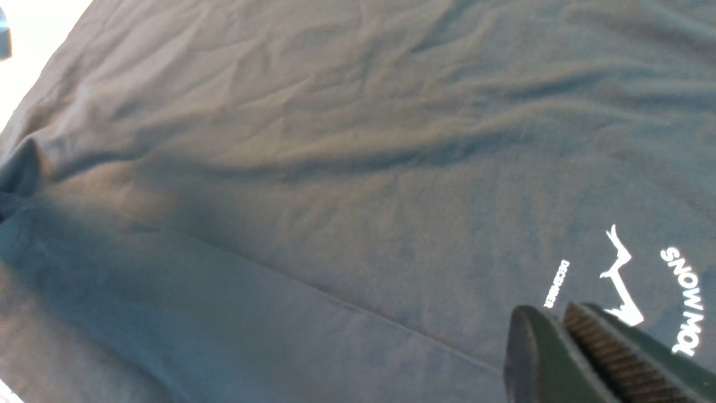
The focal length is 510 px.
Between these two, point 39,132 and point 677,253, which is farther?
point 39,132

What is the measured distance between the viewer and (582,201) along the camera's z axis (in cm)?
31.2

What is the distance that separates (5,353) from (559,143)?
1.270 feet

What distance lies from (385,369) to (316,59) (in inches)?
9.06

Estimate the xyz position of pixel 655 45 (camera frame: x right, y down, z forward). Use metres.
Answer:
(0.193, -0.112, 0.343)

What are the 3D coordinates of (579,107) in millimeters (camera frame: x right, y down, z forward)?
(139, -68, 336)

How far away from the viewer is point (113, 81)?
403mm

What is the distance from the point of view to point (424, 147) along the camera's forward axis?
1.125ft

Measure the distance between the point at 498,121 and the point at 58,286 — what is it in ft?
1.043

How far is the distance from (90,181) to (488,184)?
0.936 ft

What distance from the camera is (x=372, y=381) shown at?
0.956 feet

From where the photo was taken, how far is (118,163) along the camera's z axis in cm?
37.7

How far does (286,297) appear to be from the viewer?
0.317 m

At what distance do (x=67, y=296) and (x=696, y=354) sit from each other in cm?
38.2

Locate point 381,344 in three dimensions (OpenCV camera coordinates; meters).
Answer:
(0.008, 0.079, 0.298)

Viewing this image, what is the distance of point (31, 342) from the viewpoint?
0.333 m

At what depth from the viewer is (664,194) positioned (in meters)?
0.305

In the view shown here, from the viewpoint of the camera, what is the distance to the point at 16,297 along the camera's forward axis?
13.70 inches

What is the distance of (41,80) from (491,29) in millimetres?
363
